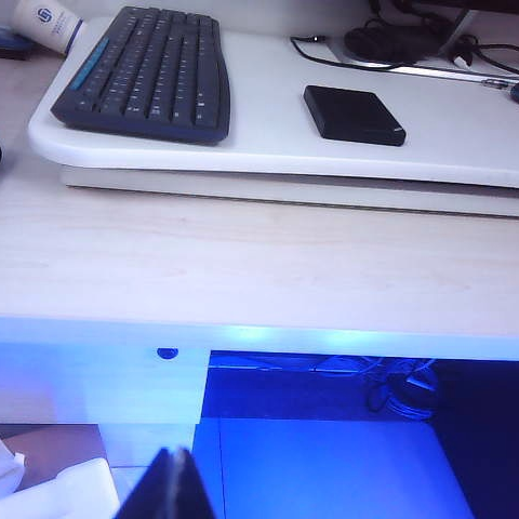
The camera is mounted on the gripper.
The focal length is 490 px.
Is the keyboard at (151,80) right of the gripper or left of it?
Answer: left
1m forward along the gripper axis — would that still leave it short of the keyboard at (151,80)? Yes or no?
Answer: no
